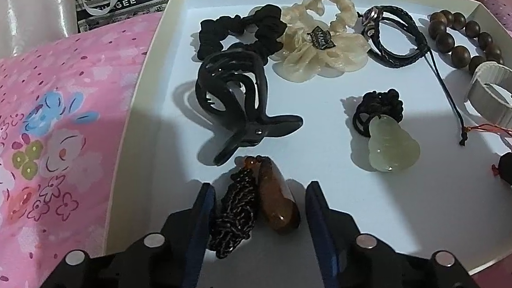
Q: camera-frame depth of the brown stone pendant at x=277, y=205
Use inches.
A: It's about 4.3 inches away.
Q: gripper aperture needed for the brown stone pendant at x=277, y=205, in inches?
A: I'd put it at 0.5 inches.
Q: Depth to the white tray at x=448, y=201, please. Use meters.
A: Looks like 0.122 meters.
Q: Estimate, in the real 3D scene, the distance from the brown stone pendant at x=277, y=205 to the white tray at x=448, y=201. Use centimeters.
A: Somewhere around 10.1 centimeters.
